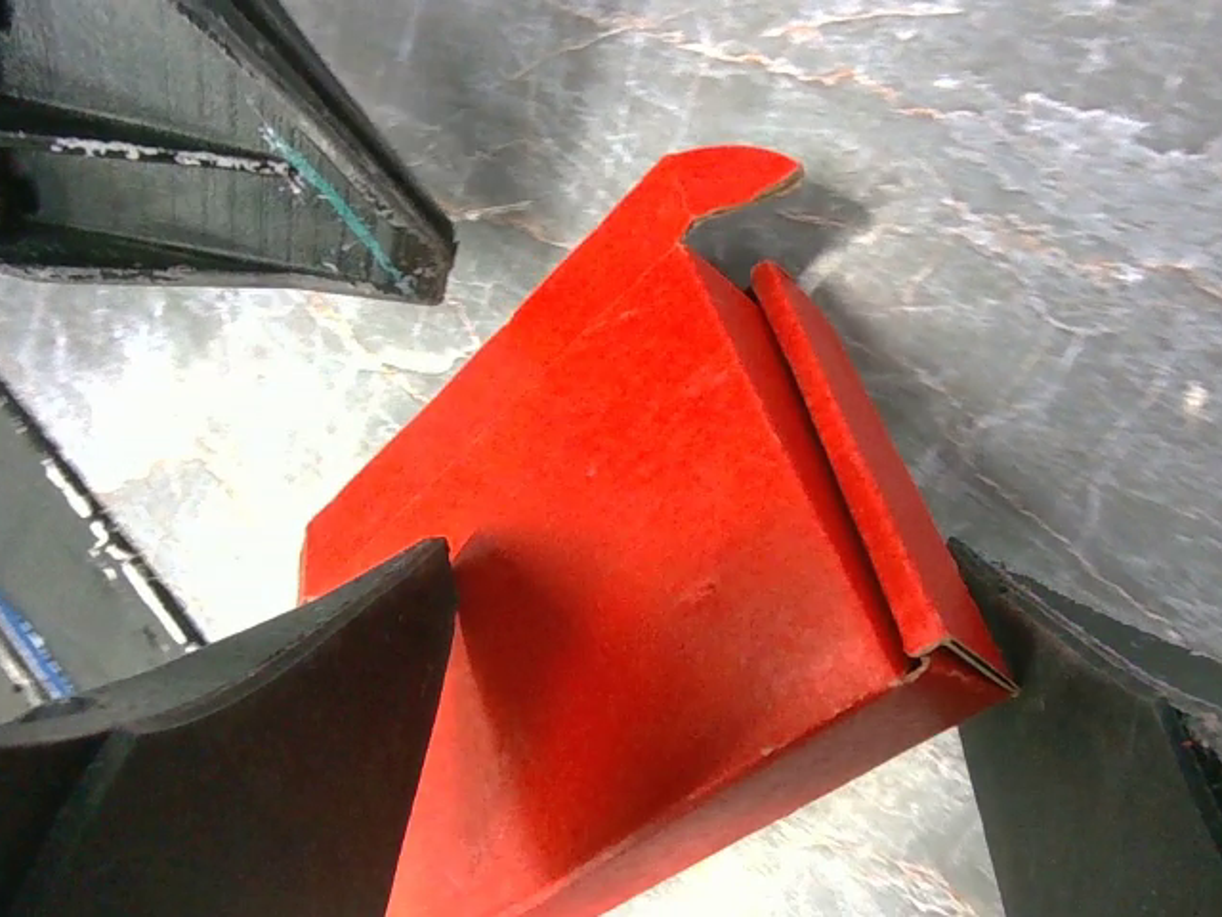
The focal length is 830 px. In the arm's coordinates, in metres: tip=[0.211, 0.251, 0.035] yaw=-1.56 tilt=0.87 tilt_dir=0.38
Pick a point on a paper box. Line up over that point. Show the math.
Paper box: at (659, 480)
Spot straight below the gripper: (691, 553)
Gap right in the image ≈ 0.004 m
Gap up in the image ≈ 0.016 m
Image right, in the arm's axes = (cos(yaw), sin(yaw)) = (cos(-1.56), sin(-1.56)) = (0.011, -1.000)
Image up, in the arm's axes = (-sin(yaw), cos(yaw)) = (1.000, 0.011)
Move = gap right × image right + gap up × image up = 0.004 × (0.011, -1.000) + 0.016 × (1.000, 0.011) = (0.016, -0.004) m
New position = tip + move = (0.211, 0.251) + (0.016, -0.004) = (0.227, 0.247) m
Distance to move = √(0.016² + (-0.004)²) = 0.016 m
Lined up already (within 0.02 m)? 0.016 < 0.02, so yes
